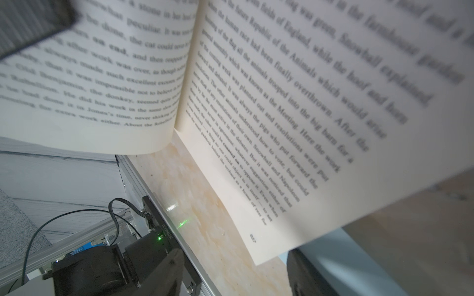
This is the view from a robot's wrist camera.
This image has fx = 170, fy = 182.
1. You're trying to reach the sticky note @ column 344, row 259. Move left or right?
Right.
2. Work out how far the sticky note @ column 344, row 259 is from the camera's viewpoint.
~79 mm.
